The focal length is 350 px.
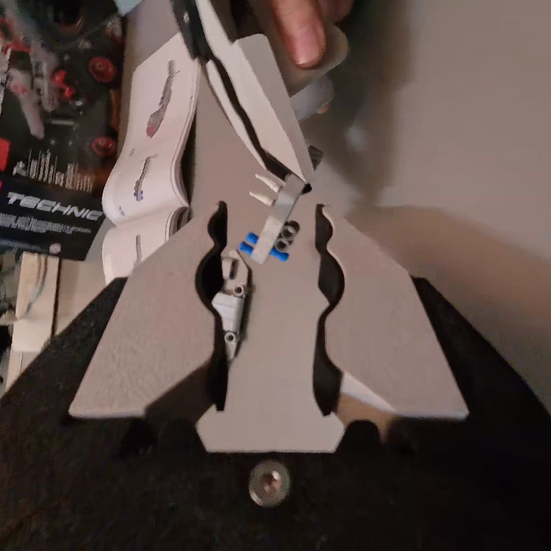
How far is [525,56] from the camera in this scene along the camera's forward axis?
0.472 ft

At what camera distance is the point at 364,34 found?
196 mm

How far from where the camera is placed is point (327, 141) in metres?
0.21

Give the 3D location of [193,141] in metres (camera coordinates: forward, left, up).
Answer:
(0.299, 0.074, 0.121)

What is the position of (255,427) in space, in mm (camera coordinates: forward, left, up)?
(228, 13, -93)

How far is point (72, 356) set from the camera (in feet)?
0.24

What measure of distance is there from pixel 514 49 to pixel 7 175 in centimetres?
39.3

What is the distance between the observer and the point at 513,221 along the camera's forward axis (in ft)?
0.48

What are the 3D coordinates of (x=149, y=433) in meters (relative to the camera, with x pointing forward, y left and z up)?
(0.066, 0.023, -0.028)

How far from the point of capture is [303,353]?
0.21m

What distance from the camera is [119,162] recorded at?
36.6 centimetres

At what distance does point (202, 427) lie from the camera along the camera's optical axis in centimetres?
26.0

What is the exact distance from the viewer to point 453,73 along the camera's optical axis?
0.16m

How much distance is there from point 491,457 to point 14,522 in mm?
73
